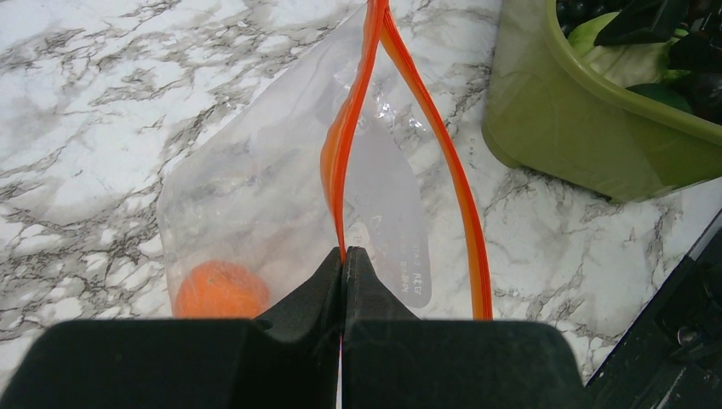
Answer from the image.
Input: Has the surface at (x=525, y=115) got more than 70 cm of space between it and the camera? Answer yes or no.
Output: no
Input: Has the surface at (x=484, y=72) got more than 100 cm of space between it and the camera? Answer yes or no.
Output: no
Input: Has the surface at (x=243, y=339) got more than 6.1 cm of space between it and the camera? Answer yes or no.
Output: no
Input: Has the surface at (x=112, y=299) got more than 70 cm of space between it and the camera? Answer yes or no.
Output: no
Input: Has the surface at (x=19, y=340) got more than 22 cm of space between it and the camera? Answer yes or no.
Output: yes
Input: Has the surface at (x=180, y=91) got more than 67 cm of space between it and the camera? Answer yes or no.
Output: no
